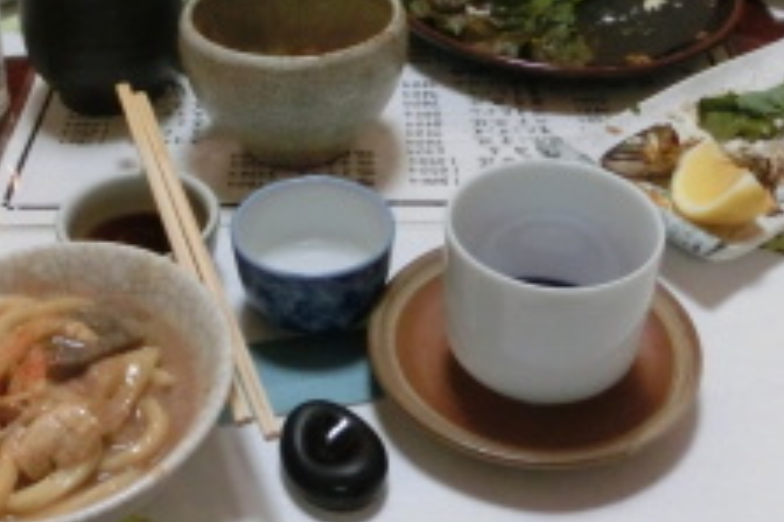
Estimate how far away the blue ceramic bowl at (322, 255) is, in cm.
50.1
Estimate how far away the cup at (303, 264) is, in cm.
50.1
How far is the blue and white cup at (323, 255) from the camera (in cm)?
50.1
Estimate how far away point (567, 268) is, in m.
0.423
